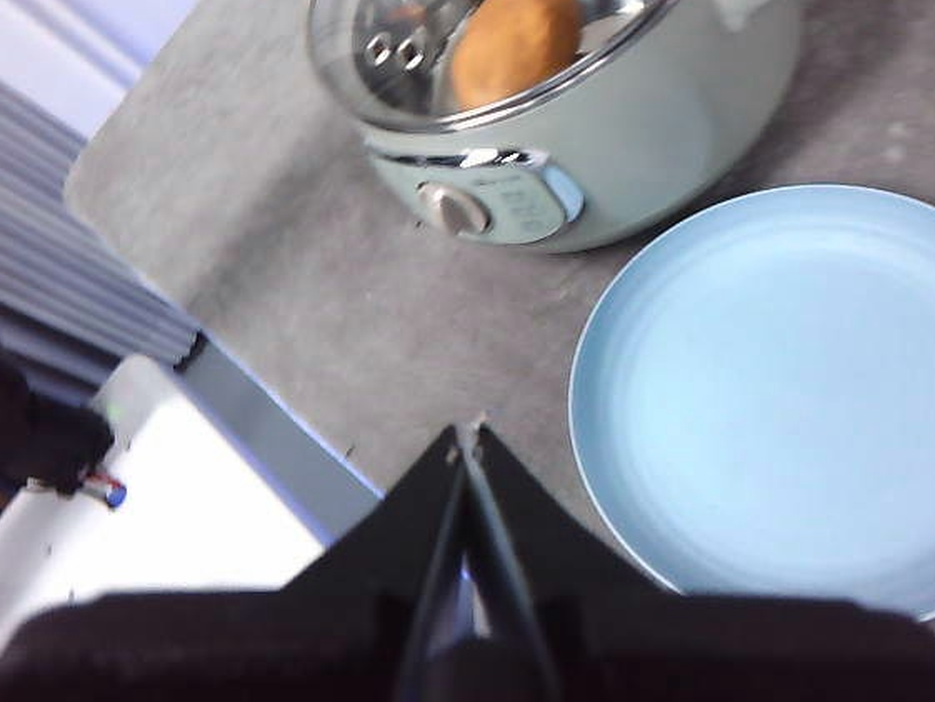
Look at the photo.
1. sideways move needed to align with the knob at column 455, row 210?
left by 0.005 meters
2. How far should I advance the hand so its fingertips are level with the knob at column 455, row 210?
A: 0.134 meters
B: 0.481 meters
C: 0.254 meters
C
3. Relative to the hand, does the plate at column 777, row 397 fall on the left or right?
A: right
B: left
A
4. Ignoring left-right and up-down, how far ahead of the fingers along the gripper's pointing direction is the plate?
A: 0.384 meters
B: 0.093 meters
C: 0.189 meters
D: 0.779 meters
C
